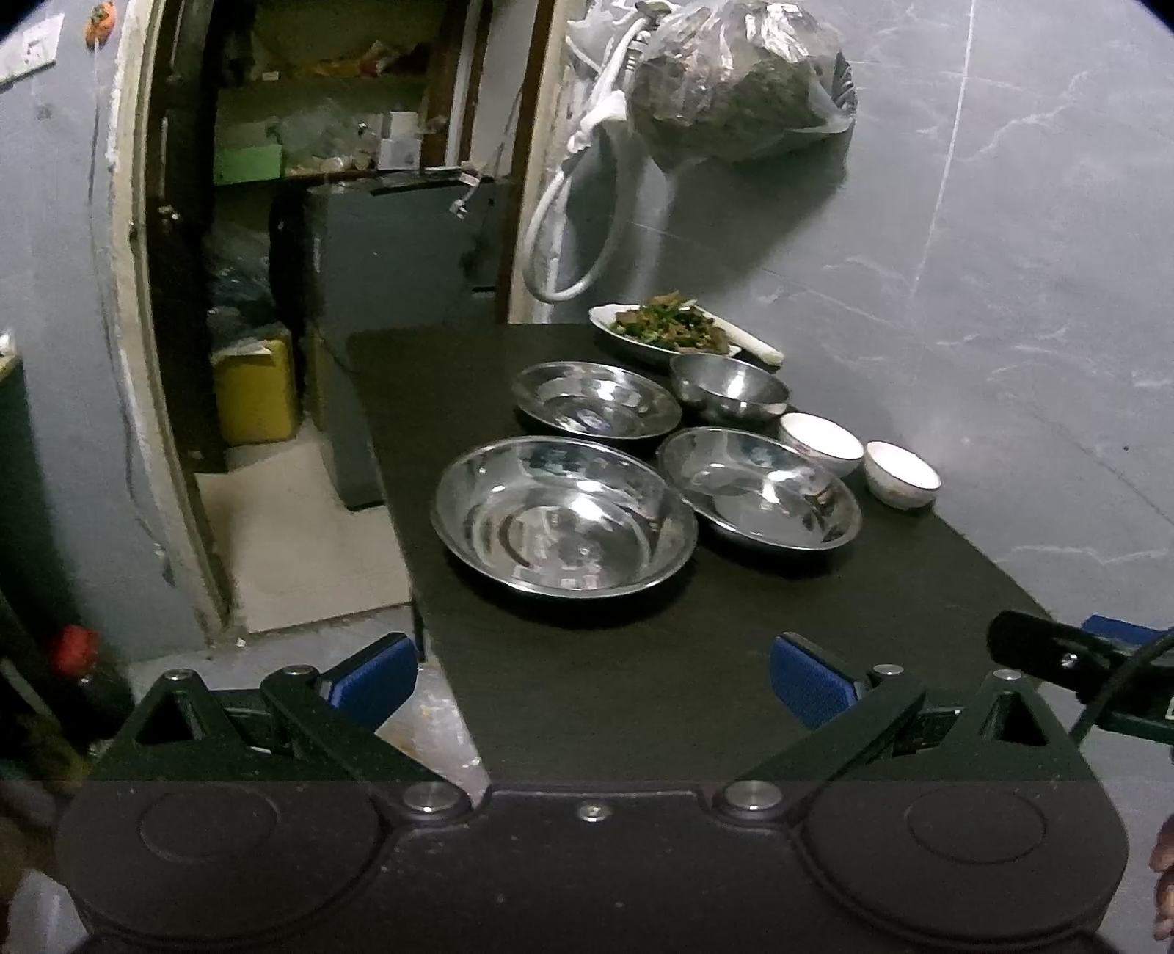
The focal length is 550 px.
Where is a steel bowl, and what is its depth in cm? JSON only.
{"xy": [564, 518], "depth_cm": 36.3}
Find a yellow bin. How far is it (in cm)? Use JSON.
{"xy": [254, 369], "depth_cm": 143.5}
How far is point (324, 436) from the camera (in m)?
1.431
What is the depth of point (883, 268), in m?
0.477
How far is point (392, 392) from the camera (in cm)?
48.1
